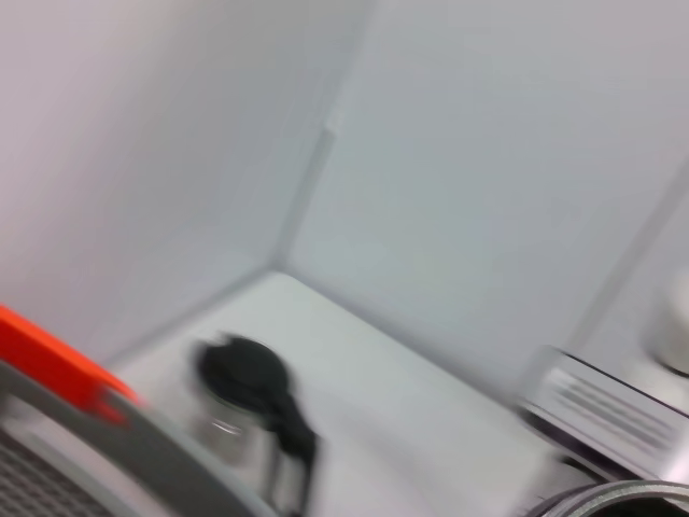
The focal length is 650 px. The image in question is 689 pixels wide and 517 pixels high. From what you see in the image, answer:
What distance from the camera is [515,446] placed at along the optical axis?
2.555 feet

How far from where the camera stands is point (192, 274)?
2.199 feet

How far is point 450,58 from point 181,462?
23.50 inches

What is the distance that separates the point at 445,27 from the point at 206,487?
611mm

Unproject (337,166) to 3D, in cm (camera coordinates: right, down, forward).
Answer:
(0.2, -12.6, 85.4)

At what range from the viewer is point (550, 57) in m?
0.734

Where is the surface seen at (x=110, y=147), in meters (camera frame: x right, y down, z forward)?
(-0.155, -0.079, 0.453)

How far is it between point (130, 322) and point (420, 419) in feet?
1.120

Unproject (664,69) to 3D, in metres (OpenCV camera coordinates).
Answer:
(0.350, -0.206, 0.707)

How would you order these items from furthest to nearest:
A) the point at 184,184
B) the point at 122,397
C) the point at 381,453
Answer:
the point at 381,453 > the point at 184,184 > the point at 122,397

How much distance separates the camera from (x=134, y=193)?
503mm

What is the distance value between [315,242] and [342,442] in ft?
1.052

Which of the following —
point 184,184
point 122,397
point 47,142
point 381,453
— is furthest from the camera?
point 381,453

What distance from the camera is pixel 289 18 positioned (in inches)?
23.65

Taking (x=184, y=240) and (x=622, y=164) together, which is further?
(x=622, y=164)

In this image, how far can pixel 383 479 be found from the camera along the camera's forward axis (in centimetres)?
63.8

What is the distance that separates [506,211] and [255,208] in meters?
0.305

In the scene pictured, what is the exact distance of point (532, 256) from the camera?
81.4 cm

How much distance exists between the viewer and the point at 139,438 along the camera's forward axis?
1.058ft

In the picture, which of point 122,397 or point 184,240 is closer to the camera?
point 122,397

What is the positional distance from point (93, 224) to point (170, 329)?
235 millimetres

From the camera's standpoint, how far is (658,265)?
2.530 feet

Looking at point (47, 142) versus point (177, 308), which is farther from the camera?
point (177, 308)
